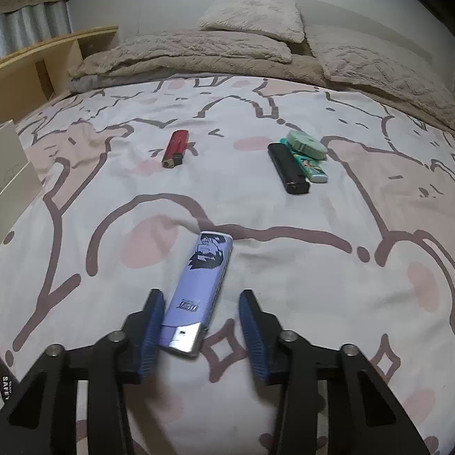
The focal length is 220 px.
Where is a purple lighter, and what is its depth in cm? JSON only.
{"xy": [191, 305], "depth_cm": 11.0}
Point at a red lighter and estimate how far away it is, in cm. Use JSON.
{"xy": [174, 154], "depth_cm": 22.2}
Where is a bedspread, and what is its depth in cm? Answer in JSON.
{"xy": [370, 261], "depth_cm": 12.0}
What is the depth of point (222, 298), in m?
0.12
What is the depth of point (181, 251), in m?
0.14
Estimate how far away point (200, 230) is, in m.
0.15
